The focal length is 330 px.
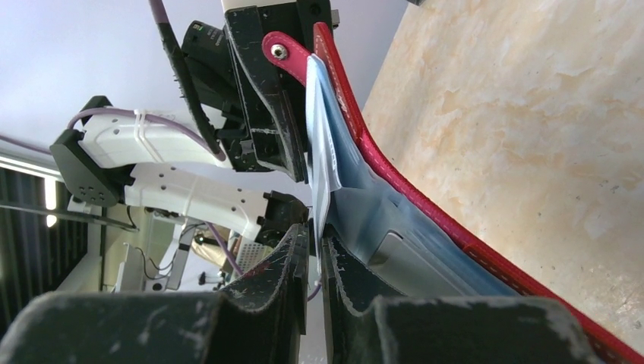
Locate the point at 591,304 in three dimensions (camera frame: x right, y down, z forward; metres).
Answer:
(0.140, 0.062, 0.168)

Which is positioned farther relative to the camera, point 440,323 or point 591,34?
point 591,34

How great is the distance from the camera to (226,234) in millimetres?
758

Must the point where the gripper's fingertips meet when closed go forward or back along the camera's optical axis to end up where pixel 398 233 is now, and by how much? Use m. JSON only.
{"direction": "back", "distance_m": 0.027}

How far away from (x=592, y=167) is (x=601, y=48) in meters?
0.079

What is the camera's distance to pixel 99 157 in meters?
0.395

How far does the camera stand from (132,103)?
71.9 centimetres

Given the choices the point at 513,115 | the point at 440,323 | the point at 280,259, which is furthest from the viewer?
the point at 513,115

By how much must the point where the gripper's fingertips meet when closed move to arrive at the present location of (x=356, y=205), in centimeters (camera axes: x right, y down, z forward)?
(1.8, -1.2, -1.5)

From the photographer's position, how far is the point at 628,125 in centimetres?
17.4

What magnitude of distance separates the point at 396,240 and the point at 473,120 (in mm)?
235

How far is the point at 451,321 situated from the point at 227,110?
0.324 metres

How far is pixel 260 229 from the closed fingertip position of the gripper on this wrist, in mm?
359

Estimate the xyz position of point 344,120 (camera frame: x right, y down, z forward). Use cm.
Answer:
(0.9, -2.6, 13.1)

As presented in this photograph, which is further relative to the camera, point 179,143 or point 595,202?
point 179,143

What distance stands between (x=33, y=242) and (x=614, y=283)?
406.3cm

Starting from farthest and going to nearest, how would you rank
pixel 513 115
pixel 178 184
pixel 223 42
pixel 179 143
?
pixel 178 184 > pixel 179 143 > pixel 223 42 > pixel 513 115

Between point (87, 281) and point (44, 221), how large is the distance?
3.521 ft

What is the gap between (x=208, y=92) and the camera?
309 mm

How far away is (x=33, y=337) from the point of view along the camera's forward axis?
3.1cm

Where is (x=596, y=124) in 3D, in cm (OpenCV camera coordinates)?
(16.2, -3.5, 19.2)

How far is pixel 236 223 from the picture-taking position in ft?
1.616

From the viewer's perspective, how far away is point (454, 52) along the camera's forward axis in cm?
38.2

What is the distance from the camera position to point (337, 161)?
13.4cm

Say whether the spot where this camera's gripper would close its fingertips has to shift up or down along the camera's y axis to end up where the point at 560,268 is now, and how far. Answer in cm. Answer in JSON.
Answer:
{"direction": "down", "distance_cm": 2.8}

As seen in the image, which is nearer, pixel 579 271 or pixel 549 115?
pixel 579 271
